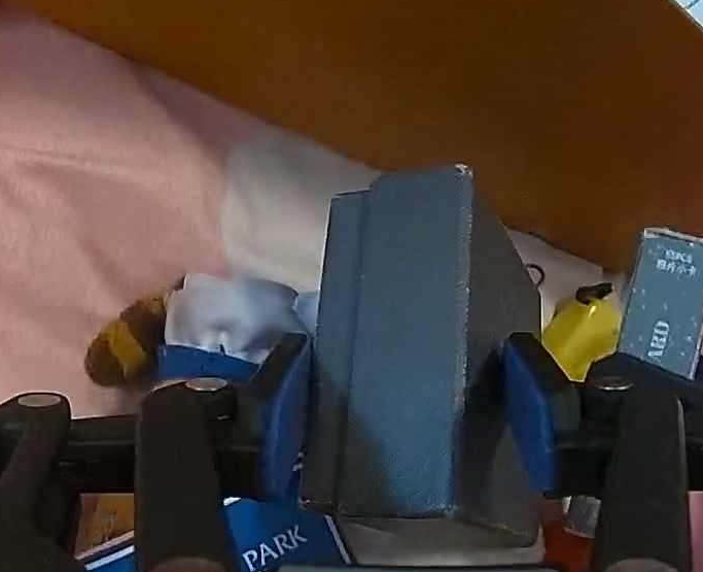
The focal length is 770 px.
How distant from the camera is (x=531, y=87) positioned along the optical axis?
19.7 cm

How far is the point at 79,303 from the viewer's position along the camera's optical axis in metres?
0.197

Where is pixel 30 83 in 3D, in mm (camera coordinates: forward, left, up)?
(191, 88, 52)

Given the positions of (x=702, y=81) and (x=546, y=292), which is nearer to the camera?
(x=702, y=81)

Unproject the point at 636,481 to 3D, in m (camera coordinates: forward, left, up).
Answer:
(0.078, -0.030, -0.022)

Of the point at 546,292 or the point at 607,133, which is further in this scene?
the point at 546,292

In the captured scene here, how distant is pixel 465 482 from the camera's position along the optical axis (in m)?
0.131

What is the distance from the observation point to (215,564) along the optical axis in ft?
0.223

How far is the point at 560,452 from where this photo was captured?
10.3cm

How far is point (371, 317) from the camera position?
148 mm

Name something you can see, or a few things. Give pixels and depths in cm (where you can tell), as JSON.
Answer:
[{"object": "small grey card box", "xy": [672, 302], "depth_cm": 19.5}, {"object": "dark grey box", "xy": [415, 328], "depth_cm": 14.3}, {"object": "small plush toy", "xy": [127, 338], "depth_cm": 19.9}, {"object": "blue packet", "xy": [271, 544]}]

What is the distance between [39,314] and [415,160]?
12.5 cm

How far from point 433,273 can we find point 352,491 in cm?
4.4

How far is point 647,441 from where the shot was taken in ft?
0.286

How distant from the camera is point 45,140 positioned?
193 millimetres

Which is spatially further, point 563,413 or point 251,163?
point 251,163

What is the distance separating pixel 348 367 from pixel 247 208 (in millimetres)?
92

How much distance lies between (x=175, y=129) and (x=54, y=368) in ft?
0.245
